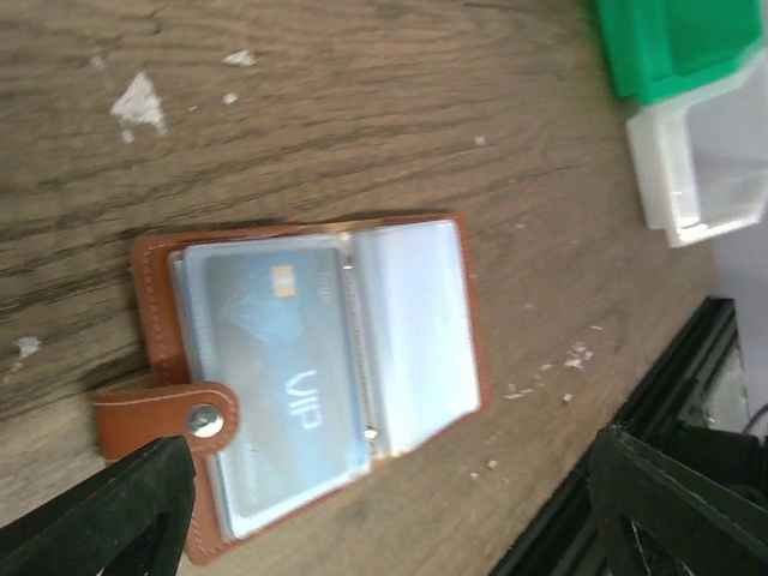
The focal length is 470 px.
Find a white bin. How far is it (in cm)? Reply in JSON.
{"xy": [700, 143], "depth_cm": 49.2}
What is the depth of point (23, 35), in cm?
12.6
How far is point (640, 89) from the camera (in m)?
0.36
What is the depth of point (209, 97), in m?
0.16
